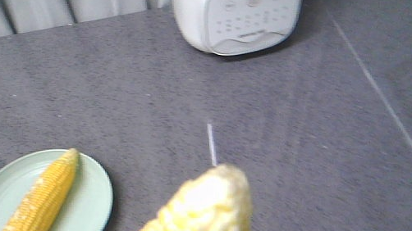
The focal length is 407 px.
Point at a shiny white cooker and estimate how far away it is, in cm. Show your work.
Position in the image: (239, 16)
Edge pixels: (176, 22), (297, 22)
Span in pixels = 297 − 176 = 121 px
Physical span ≈ 19.8 cm
Depth = focal length × physical span ÷ span in pixels = 407 × 19.8 ÷ 121 = 66.6 cm
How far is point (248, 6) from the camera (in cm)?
62.9
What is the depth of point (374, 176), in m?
0.523
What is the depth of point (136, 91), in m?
0.679
